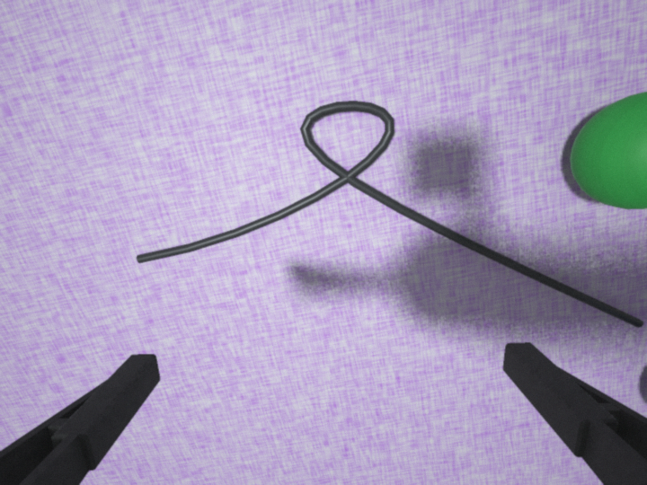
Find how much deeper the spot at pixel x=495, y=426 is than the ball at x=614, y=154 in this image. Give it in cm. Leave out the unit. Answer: 10.0
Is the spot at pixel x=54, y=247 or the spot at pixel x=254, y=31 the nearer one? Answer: spot at pixel x=254, y=31
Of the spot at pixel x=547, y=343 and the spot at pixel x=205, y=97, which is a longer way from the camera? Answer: spot at pixel x=547, y=343
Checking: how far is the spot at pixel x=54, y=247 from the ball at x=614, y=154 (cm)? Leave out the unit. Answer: 31.2
